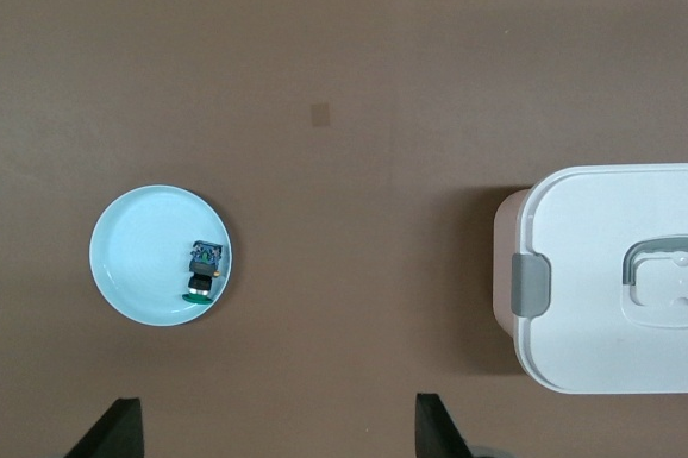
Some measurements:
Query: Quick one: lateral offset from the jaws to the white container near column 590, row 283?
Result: 29.2 centimetres right
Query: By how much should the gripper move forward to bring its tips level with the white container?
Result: 29.7 centimetres
